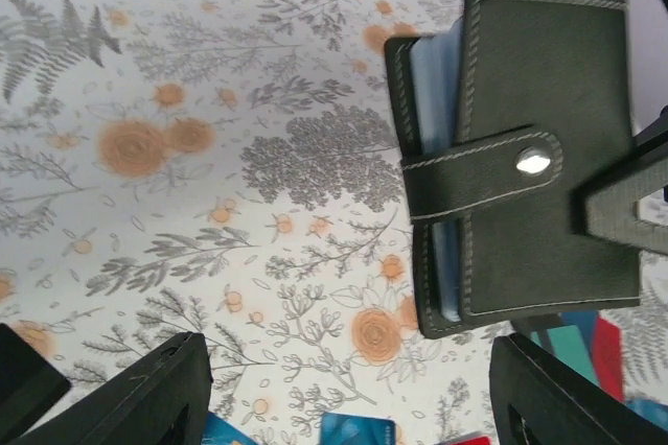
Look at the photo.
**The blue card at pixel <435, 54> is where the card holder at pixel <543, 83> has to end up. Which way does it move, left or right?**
Left.

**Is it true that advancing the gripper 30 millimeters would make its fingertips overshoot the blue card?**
No.

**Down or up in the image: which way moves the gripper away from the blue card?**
Down.

